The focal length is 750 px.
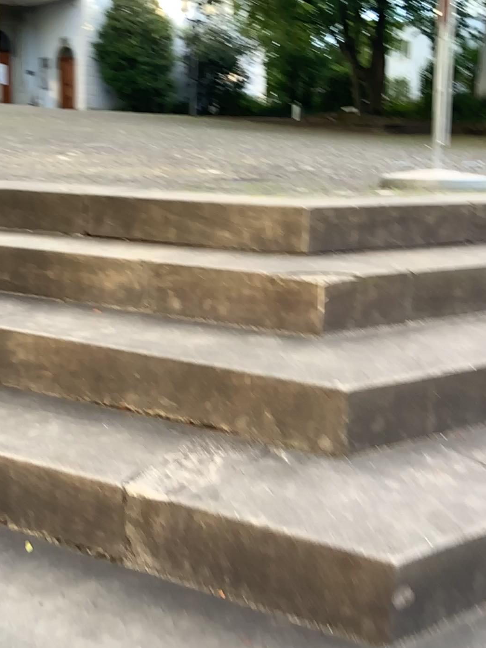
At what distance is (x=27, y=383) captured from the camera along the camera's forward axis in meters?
1.85

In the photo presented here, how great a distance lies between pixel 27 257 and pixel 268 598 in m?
1.41

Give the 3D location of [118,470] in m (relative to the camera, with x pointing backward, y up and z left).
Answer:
(-1.44, -0.28, 0.24)

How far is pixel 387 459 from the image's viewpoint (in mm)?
1445

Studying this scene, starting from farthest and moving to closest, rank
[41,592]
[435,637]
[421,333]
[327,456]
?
[421,333]
[327,456]
[41,592]
[435,637]

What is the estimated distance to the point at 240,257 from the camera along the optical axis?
2.13m

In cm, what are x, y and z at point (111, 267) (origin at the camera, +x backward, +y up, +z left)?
(-216, 16, 38)

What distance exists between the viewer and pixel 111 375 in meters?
1.76

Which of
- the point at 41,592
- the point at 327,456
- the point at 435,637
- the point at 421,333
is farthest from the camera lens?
the point at 421,333

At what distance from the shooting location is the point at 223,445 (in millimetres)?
1559

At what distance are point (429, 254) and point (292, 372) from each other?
0.93m

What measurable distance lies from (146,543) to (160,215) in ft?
4.14

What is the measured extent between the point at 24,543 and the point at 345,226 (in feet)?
4.45

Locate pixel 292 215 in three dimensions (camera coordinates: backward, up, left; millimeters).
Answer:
(-2294, 335, -154)

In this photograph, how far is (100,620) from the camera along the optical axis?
1221 millimetres

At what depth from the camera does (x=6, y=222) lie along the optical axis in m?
2.54

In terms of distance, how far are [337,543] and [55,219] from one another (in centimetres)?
166

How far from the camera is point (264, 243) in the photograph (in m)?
2.26

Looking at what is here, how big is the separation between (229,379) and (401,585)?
1.93ft

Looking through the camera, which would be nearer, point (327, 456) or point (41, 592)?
point (41, 592)

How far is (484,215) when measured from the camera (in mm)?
2662

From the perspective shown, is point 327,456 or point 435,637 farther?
point 327,456
